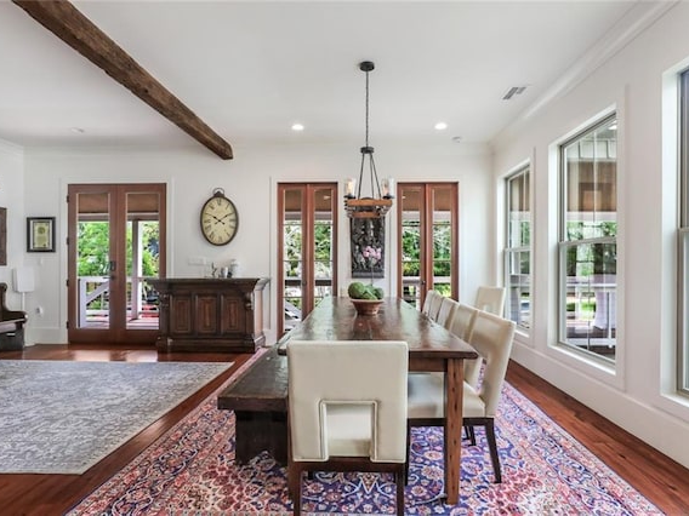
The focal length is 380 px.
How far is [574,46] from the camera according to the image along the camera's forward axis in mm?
2885

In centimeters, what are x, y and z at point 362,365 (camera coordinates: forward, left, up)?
(154, -7, -43)

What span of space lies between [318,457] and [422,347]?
0.67 meters

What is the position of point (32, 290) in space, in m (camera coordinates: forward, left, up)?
(5.59, 4.47, -0.46)

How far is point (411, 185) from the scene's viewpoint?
5.47 meters

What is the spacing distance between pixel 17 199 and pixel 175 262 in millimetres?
2463

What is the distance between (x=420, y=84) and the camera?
11.5 feet

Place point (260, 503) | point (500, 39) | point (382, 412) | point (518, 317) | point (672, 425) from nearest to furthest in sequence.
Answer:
point (382, 412)
point (260, 503)
point (672, 425)
point (500, 39)
point (518, 317)

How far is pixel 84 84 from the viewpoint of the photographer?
355cm

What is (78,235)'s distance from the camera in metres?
5.72

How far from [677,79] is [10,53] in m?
4.76

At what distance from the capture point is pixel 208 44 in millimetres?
2882

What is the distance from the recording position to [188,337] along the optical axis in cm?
511

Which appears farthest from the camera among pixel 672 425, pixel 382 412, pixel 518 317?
pixel 518 317

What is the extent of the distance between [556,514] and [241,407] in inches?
62.9

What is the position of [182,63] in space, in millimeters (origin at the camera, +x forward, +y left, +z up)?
(3178, 1329, 1603)

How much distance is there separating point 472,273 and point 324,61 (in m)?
3.53

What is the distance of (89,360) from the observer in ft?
15.3

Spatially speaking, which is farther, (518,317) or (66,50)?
(518,317)

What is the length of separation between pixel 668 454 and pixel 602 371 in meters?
0.74

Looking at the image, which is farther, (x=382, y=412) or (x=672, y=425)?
(x=672, y=425)

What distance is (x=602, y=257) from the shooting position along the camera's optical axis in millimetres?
3138

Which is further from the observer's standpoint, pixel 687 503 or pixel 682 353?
pixel 682 353
